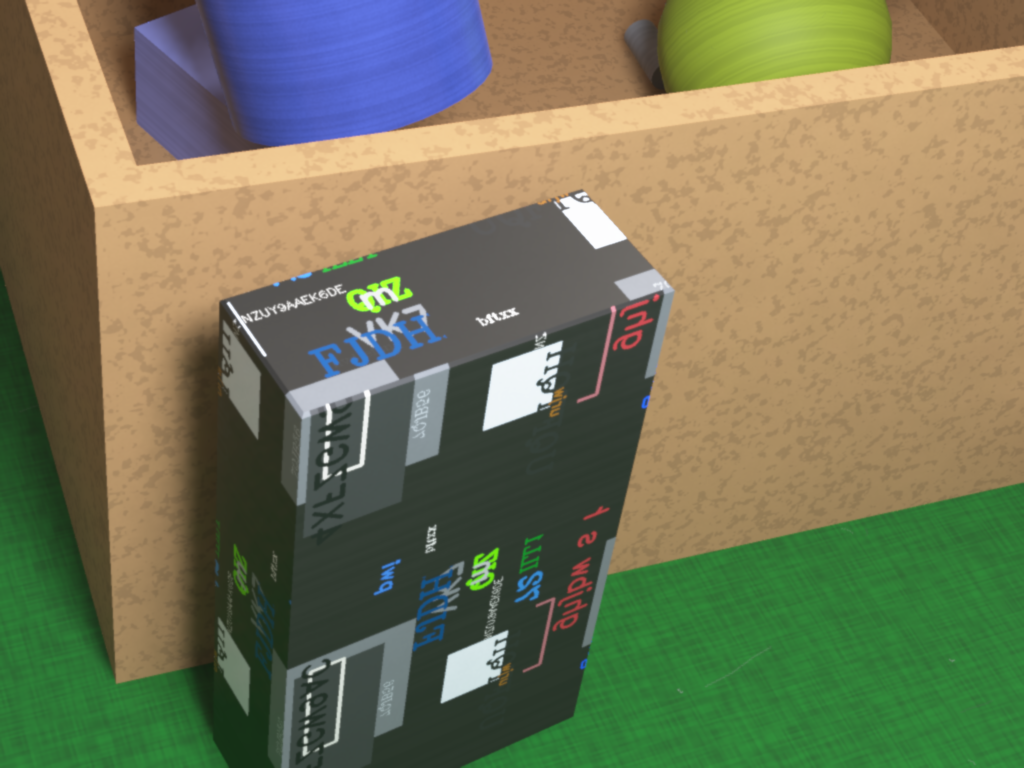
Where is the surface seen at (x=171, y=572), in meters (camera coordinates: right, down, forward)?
(-0.089, 0.049, 0.506)

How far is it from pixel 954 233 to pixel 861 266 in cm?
2.8

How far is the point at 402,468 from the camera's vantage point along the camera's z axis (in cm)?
41.7

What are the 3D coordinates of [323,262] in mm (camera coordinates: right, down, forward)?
(-43, -28, 447)

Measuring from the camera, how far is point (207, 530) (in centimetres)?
49.9

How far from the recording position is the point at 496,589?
47.2 cm

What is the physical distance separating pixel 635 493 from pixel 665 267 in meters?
0.088

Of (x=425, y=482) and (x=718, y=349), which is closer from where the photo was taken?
(x=425, y=482)

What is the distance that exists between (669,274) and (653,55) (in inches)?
10.61

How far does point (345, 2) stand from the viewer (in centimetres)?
57.1

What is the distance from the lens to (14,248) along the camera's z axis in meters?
0.588

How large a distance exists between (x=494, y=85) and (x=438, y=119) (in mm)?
32

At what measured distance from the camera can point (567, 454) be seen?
44.8cm

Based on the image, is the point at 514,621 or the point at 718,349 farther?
the point at 718,349

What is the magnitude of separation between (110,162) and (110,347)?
0.146ft

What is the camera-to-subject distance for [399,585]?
1.467 feet

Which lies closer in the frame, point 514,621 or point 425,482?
point 425,482

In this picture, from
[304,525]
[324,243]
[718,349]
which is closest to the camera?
[304,525]

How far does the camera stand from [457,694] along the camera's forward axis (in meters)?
0.496

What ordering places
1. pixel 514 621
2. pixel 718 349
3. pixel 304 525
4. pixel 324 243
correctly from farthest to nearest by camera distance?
pixel 718 349
pixel 514 621
pixel 324 243
pixel 304 525

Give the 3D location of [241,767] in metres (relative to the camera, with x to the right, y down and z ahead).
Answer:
(-0.070, 0.100, 0.505)

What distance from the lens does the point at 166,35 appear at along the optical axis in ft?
2.189
